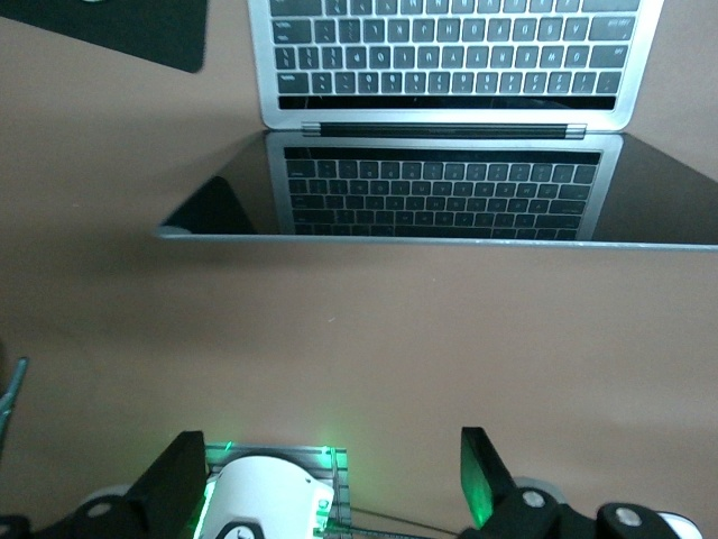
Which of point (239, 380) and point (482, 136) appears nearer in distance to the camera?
point (482, 136)

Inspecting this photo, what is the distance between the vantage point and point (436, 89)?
1.137 feet

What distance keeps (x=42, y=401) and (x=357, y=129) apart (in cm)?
54.5

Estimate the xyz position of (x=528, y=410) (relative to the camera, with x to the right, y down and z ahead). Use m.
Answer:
(0.199, 0.162, 0.517)

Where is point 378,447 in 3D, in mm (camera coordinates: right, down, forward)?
(21, 226, 567)

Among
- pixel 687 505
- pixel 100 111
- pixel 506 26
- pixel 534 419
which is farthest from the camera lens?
pixel 687 505

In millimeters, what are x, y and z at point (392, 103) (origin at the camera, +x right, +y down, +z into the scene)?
(24, -139, 355)

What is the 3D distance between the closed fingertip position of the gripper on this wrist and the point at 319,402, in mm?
384

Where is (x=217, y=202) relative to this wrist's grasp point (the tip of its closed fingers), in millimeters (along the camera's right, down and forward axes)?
(-80, -107, 105)

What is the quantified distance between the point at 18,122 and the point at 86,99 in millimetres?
73

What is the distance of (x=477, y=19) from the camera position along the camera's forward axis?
0.321 m

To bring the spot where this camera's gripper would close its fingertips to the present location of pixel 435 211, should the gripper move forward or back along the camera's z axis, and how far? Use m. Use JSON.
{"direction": "forward", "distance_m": 0.089}

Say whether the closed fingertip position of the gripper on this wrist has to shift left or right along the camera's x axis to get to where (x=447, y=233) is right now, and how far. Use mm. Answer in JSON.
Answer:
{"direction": "right", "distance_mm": 55}

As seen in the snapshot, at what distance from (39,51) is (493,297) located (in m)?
0.460

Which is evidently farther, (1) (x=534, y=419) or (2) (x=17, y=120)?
(1) (x=534, y=419)

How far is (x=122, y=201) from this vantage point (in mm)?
419

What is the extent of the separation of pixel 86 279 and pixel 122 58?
0.772ft

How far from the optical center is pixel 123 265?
45.5 centimetres

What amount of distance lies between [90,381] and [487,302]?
491 millimetres

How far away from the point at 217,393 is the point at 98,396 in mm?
161

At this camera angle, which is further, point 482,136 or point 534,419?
point 534,419

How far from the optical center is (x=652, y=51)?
1.081ft

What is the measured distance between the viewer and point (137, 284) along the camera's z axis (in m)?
0.465

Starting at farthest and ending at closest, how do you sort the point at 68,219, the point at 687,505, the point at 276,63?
the point at 687,505 > the point at 68,219 > the point at 276,63

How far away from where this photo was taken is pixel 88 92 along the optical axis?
0.372 meters

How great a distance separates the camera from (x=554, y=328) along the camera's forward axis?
0.458 meters

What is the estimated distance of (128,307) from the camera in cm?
48.1
